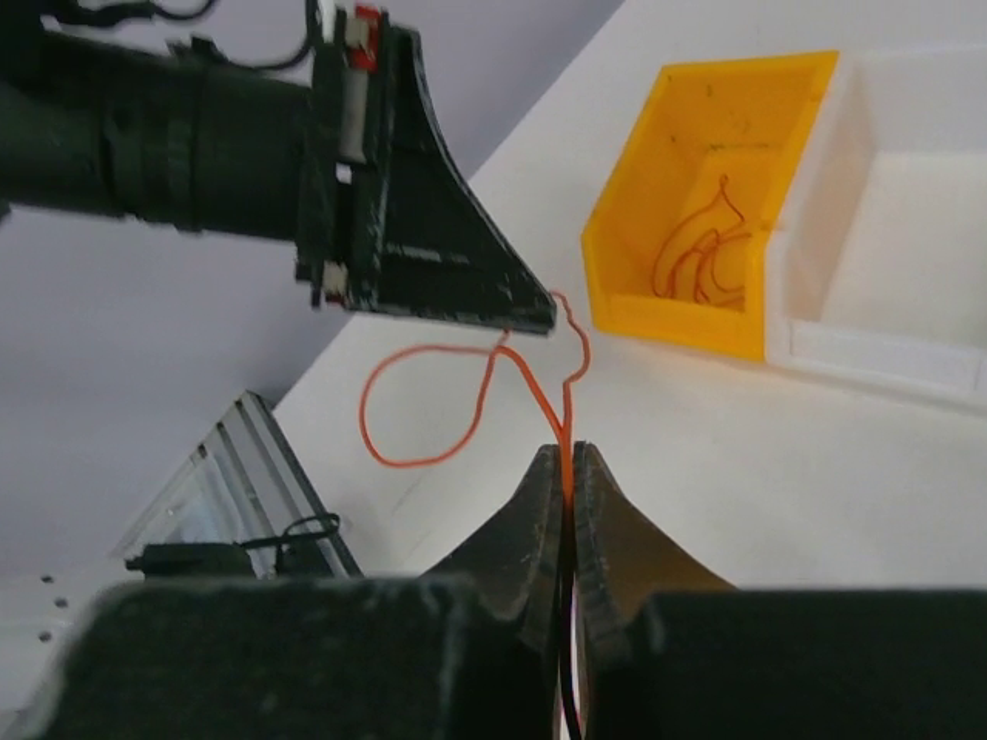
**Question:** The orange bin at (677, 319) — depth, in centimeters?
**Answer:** About 39.8 centimeters

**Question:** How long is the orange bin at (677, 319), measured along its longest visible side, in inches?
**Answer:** About 7.2 inches

